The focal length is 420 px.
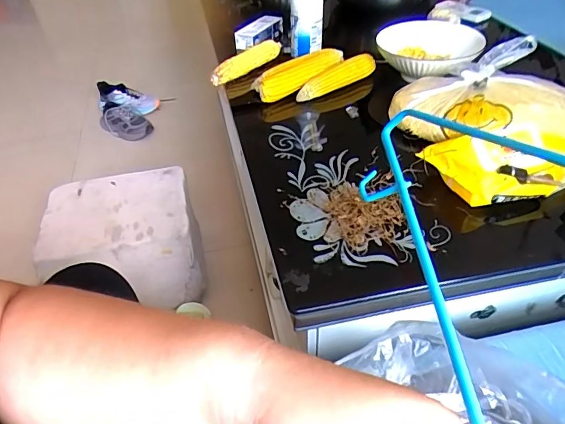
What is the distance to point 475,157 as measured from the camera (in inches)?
23.09

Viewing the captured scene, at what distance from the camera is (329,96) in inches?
33.27

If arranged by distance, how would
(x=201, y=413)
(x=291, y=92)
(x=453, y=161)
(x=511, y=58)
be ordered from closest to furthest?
(x=201, y=413) < (x=453, y=161) < (x=511, y=58) < (x=291, y=92)

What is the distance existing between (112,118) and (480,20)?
129.9 cm

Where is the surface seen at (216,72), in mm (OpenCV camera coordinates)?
(-136, -286, 862)

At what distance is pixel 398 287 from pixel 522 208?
23.5 centimetres

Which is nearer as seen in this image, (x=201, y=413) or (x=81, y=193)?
(x=201, y=413)

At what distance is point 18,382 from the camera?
228mm

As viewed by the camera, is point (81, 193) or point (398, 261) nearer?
point (398, 261)

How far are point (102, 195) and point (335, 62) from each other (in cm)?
63.1

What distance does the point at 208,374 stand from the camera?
18.5cm

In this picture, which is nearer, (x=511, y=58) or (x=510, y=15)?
(x=511, y=58)

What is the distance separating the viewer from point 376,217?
57.3 centimetres

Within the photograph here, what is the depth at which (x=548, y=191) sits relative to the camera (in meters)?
0.589

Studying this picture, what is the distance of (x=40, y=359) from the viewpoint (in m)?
0.228

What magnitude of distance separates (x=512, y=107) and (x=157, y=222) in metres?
0.693

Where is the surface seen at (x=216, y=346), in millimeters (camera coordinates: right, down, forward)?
(-30, 60, 187)

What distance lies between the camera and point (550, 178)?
0.592 meters

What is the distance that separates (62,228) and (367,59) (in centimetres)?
77.2

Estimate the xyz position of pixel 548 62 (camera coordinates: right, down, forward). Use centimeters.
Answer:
(73.8, -41.8, 125.4)

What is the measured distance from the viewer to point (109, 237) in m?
0.890

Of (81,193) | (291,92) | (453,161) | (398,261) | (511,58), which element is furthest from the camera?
(81,193)

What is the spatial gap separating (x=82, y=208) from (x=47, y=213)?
8.6 centimetres
